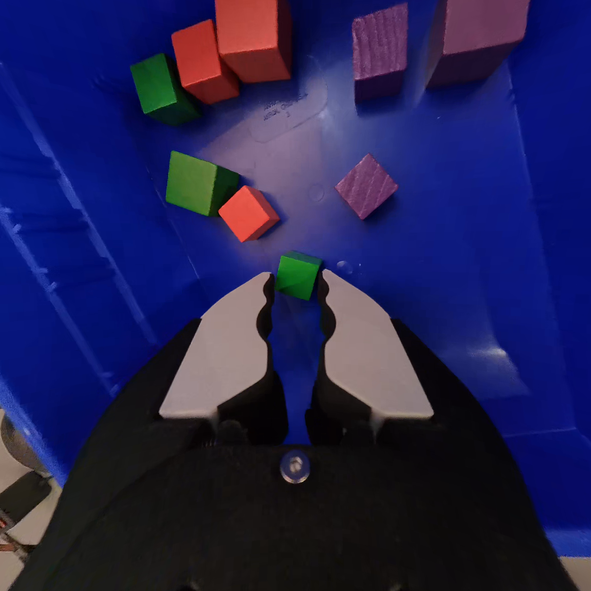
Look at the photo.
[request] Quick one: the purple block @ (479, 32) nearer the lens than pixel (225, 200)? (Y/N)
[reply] Y
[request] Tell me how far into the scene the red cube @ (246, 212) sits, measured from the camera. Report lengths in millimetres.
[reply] About 125 mm
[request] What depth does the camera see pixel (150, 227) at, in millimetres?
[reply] About 143 mm
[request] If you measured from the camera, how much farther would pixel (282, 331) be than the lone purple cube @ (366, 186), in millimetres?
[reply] About 53 mm
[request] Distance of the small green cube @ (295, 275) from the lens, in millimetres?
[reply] About 131 mm
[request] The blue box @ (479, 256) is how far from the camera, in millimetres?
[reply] About 127 mm
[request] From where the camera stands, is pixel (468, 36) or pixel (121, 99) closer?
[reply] Pixel (468, 36)
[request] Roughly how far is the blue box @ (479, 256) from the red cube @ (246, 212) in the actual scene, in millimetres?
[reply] About 121 mm
